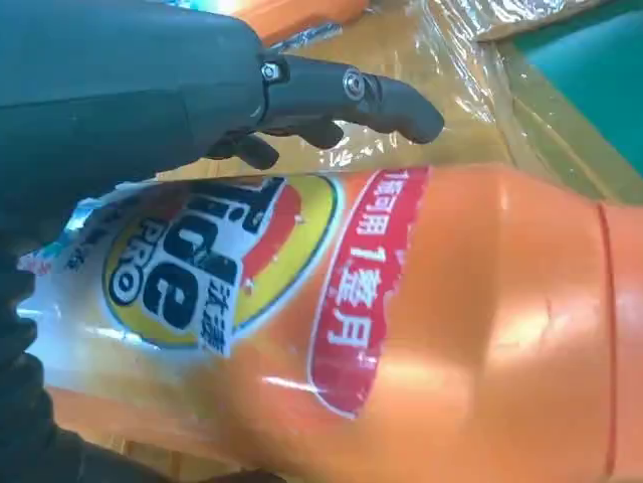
The distance from the camera to pixel (625, 107) is 0.206 metres.
Pixel (508, 68) is at a depth of 0.268 metres.
The segment joining pixel (620, 96) and pixel (625, 107) has a length of 0.011 metres.
